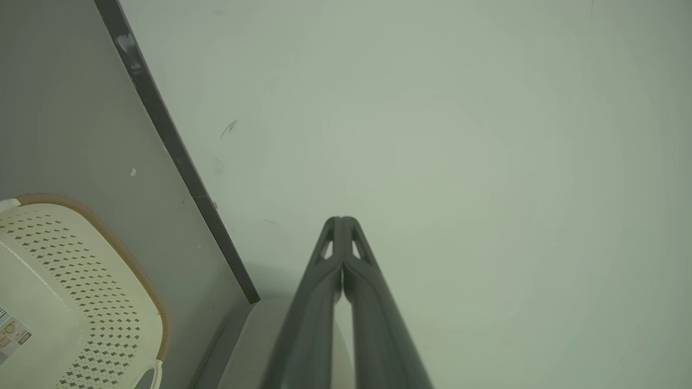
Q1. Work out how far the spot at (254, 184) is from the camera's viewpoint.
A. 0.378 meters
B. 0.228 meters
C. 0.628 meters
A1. C

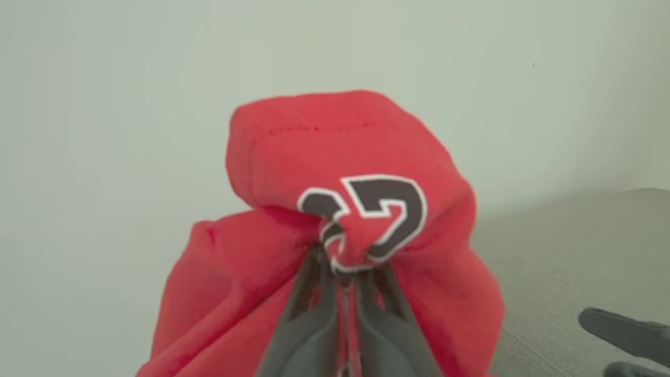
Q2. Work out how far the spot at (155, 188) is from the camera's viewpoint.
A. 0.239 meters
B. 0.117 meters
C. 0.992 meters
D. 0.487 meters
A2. D

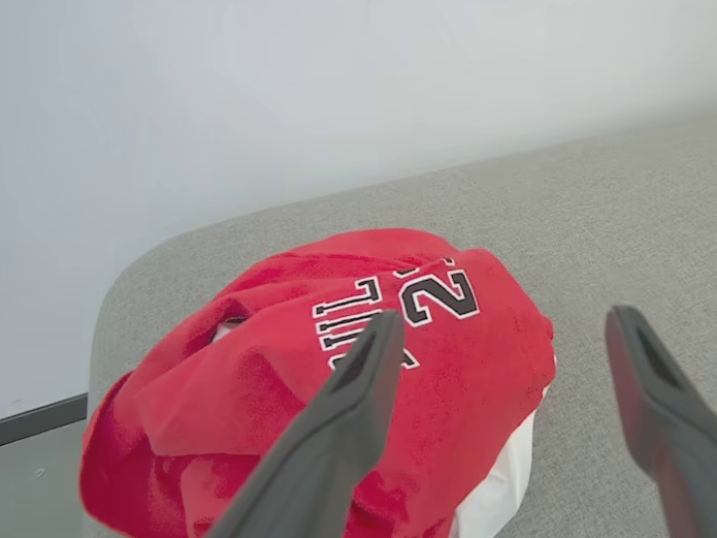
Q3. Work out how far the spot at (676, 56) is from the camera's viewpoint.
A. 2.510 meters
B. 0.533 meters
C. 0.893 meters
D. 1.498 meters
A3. B

